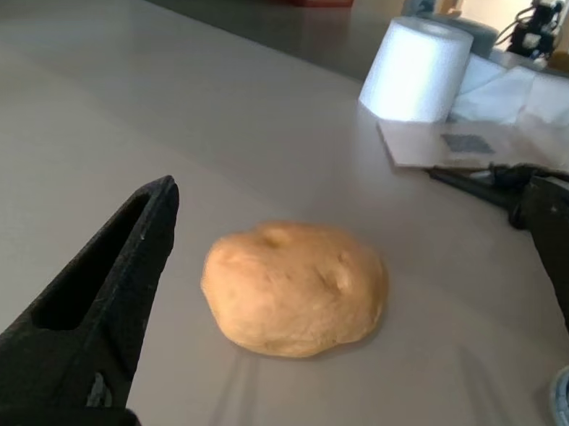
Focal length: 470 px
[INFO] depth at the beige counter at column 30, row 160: 32 centimetres.
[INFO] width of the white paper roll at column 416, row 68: 9 centimetres.
